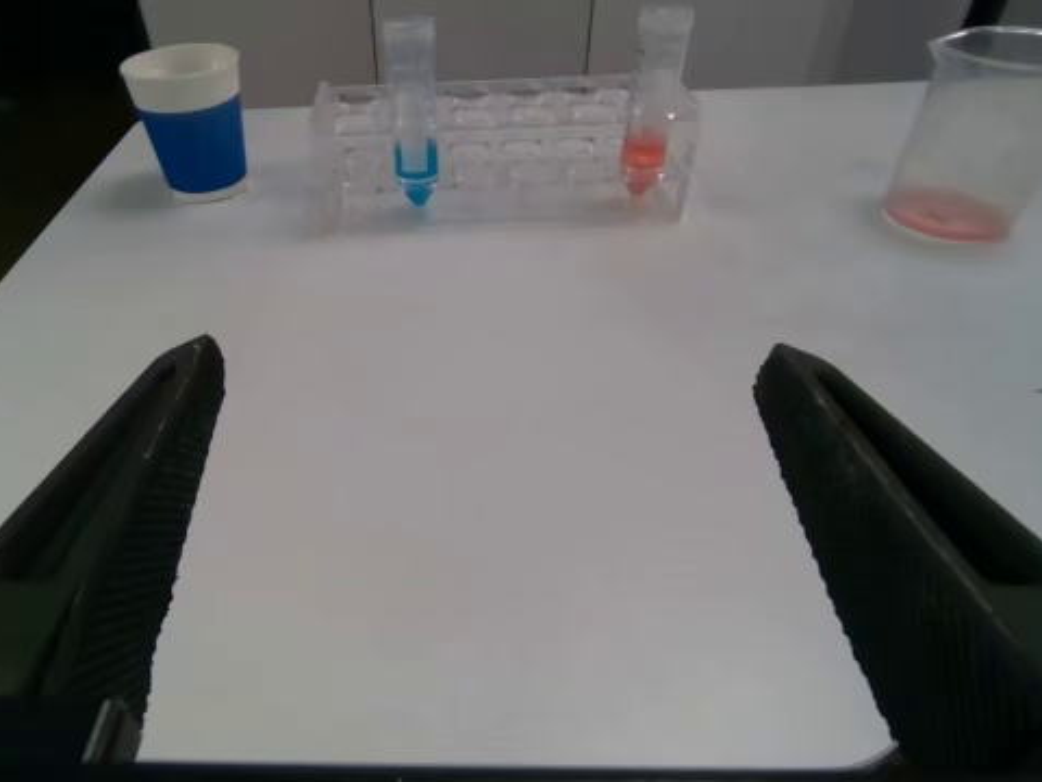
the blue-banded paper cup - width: 0.063 meters
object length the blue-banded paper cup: 0.105 meters
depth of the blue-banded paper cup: 0.440 meters
